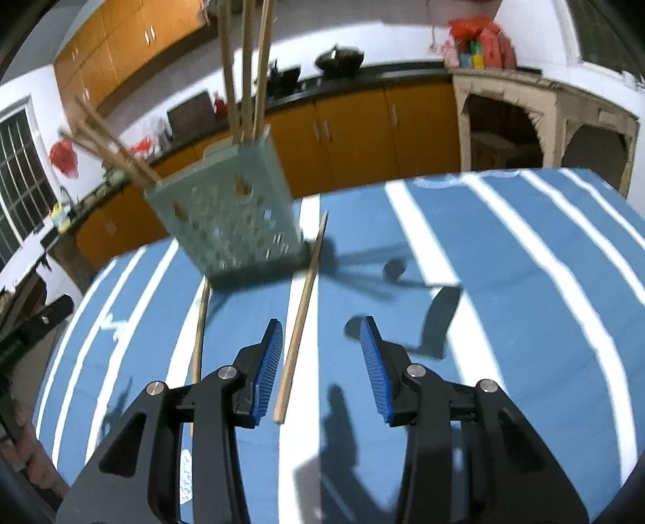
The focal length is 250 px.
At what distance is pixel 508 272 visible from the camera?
19.1 cm

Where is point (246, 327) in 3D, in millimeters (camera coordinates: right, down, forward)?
(-73, 64, 229)

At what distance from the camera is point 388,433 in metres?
0.129

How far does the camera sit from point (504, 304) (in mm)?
170

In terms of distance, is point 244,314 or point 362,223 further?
point 362,223

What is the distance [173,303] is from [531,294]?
40.9 cm

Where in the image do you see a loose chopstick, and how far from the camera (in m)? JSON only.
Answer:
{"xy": [303, 318], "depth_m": 0.218}

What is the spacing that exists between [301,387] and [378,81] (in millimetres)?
1366

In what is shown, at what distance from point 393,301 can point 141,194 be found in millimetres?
1888

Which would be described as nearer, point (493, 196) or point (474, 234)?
point (474, 234)

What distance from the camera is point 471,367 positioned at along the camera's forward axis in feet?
0.473

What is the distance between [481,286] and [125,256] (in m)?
0.682

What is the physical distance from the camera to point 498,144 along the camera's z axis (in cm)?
83.5

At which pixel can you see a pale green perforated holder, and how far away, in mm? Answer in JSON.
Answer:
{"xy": [229, 218], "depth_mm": 215}

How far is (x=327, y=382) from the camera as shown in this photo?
0.554 ft

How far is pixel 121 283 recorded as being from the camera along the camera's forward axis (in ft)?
1.230

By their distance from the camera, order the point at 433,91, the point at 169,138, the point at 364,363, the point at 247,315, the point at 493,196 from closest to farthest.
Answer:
the point at 364,363 < the point at 247,315 < the point at 493,196 < the point at 433,91 < the point at 169,138

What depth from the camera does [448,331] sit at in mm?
171

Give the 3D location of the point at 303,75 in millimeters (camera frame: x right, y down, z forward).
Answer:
(-134, -1326, 1405)
